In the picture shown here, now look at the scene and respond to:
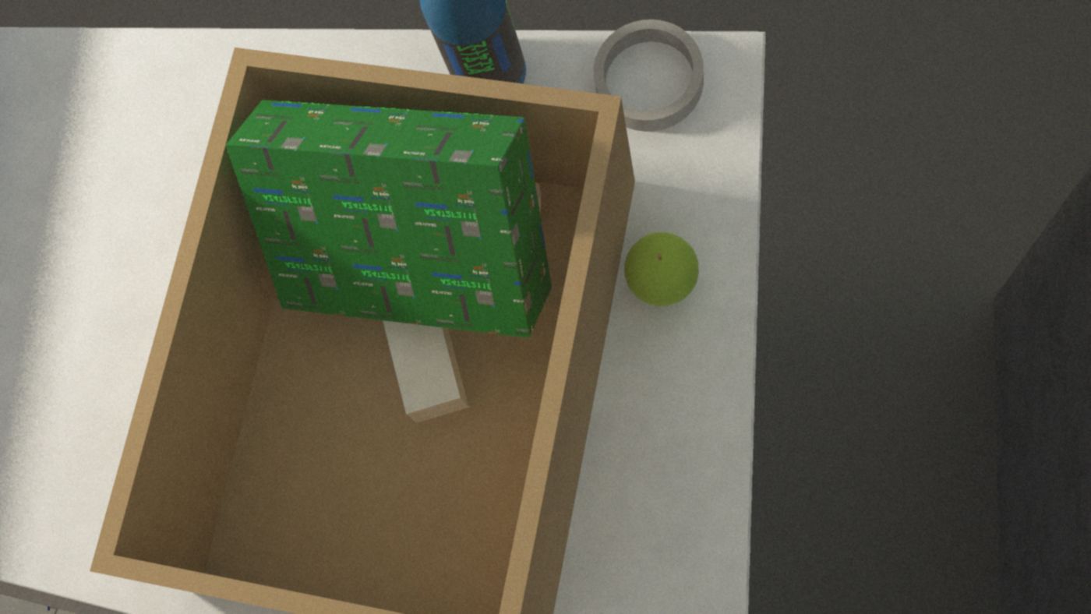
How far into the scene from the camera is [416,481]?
1062 mm

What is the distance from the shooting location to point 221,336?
1026 mm

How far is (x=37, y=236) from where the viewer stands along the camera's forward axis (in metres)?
1.169

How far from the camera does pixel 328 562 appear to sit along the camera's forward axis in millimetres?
1053

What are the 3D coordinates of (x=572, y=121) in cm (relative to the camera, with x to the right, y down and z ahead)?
(2.0, -13.8, 97.5)

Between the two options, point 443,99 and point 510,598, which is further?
point 443,99

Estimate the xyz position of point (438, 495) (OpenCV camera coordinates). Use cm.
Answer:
(-8.6, 15.2, 105.7)

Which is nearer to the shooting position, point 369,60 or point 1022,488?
point 369,60

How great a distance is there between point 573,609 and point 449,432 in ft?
0.570

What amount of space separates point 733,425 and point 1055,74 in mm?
1184

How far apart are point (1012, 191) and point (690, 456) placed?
1.082m

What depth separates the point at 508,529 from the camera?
1.042 meters

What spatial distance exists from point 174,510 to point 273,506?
0.331 ft

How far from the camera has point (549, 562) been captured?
958 mm

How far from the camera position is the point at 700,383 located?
3.471 ft

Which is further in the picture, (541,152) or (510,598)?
(541,152)

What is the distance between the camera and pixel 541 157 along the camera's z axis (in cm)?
106.2
